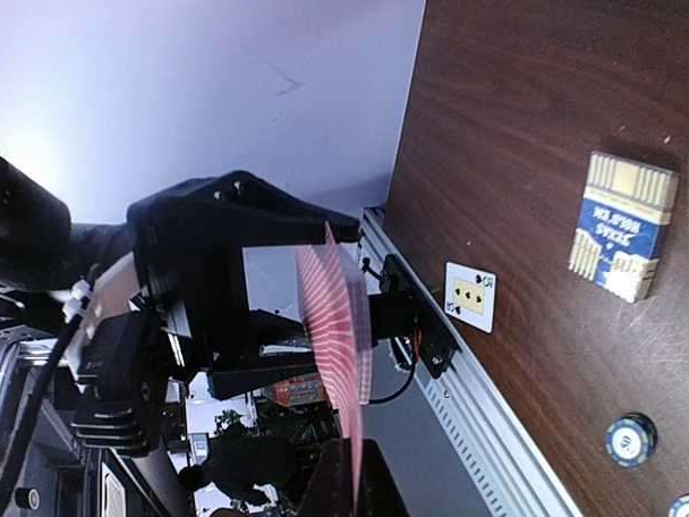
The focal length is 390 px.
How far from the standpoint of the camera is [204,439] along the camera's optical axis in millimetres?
3137

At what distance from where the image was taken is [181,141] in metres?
0.511

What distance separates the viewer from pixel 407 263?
54.5 centimetres

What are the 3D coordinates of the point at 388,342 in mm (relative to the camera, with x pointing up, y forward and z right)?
(-139, 622, 72)

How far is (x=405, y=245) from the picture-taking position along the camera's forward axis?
55.0 centimetres

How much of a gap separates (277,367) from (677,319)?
0.834 ft

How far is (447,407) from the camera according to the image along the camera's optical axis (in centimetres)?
45.8

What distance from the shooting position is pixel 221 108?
0.500 meters

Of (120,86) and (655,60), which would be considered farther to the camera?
(120,86)

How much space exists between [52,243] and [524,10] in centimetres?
40.8

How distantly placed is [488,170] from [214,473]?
277.9 centimetres

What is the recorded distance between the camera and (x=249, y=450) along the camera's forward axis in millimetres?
2590

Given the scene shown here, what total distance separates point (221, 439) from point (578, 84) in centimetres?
315.9

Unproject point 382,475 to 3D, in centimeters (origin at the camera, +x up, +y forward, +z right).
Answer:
(-4.6, 7.3, 0.8)

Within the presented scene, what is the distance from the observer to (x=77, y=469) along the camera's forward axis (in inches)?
131.27

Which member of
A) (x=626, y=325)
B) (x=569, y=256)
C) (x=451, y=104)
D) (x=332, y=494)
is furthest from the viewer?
(x=451, y=104)

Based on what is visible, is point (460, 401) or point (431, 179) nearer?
point (460, 401)
